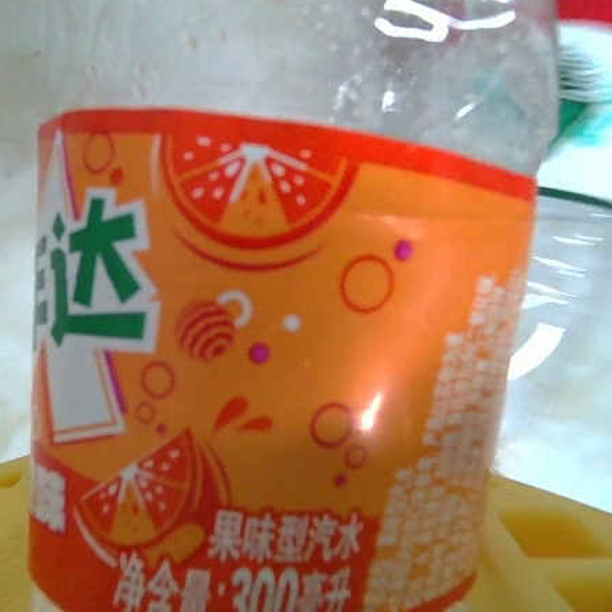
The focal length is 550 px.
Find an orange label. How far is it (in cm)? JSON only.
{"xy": [278, 301], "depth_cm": 5.4}
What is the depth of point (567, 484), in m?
0.219
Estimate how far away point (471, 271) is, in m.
0.059
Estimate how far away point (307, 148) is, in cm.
5.2
